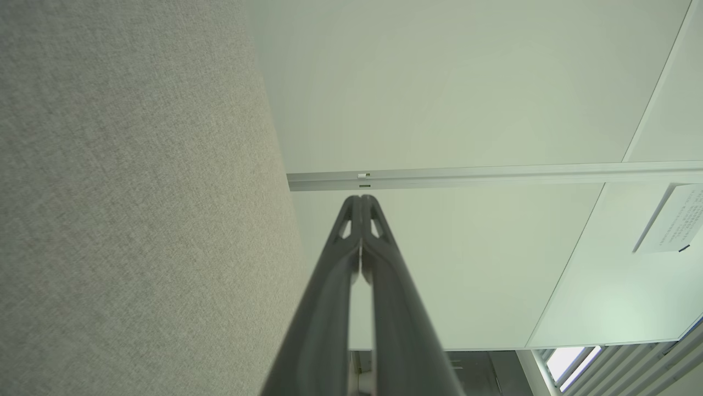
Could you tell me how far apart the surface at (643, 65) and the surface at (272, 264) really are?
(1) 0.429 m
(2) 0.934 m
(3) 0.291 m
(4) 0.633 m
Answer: (2) 0.934 m
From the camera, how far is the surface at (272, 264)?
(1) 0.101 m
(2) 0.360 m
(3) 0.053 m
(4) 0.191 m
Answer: (2) 0.360 m
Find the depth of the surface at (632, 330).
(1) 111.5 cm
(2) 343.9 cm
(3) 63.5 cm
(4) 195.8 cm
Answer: (1) 111.5 cm
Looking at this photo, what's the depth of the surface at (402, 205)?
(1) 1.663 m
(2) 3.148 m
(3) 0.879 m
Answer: (3) 0.879 m
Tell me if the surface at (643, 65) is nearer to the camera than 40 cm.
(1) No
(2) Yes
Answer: (1) No
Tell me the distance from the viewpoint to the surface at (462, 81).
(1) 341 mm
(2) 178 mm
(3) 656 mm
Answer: (3) 656 mm
